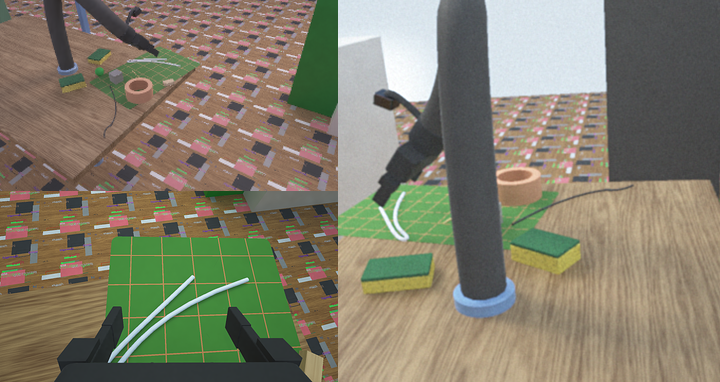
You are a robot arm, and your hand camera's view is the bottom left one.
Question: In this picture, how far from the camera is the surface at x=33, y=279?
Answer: 89.5cm

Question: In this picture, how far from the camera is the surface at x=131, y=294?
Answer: 24.5cm

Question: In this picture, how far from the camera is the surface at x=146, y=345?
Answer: 22.2cm

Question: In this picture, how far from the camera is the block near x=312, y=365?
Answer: 21.8cm

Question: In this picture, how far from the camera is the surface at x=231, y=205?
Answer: 120.8cm

